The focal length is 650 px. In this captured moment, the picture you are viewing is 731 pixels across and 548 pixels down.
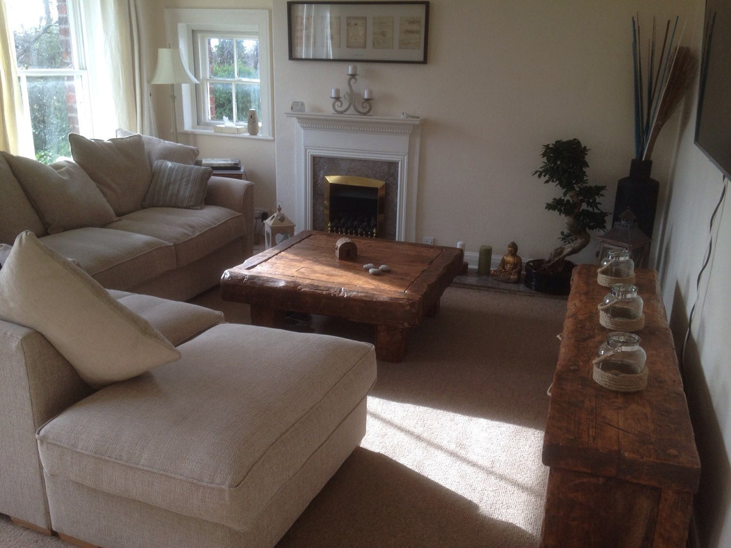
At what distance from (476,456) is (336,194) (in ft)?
9.38

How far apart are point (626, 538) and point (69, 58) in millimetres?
4703

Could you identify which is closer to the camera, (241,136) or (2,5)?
(2,5)

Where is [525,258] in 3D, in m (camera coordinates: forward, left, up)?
(4.52, -1.11, 0.11)

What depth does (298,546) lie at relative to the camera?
193cm

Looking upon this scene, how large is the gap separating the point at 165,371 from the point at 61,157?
337 cm

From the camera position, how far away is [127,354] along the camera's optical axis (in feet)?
5.89

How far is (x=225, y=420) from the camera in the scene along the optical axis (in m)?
1.69

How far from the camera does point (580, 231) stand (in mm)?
4035

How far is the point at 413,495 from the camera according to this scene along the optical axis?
2160 millimetres

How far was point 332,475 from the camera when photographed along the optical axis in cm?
219

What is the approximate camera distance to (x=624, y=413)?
168cm

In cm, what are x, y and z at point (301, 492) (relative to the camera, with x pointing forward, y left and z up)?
(193, 19, -65)

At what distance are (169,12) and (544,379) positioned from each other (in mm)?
4207

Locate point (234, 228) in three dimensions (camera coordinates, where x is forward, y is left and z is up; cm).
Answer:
(413, 83, 29)

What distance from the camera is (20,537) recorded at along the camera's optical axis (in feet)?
6.33

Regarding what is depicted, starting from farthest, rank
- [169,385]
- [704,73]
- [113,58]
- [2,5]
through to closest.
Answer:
[113,58]
[2,5]
[704,73]
[169,385]

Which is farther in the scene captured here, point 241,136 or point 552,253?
point 241,136

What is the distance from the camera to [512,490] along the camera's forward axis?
7.22 feet

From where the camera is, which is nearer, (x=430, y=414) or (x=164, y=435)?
(x=164, y=435)

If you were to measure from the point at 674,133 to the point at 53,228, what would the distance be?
3.62m

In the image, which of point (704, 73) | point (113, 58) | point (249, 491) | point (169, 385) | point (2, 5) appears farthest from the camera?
point (113, 58)

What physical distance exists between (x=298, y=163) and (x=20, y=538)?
11.2ft
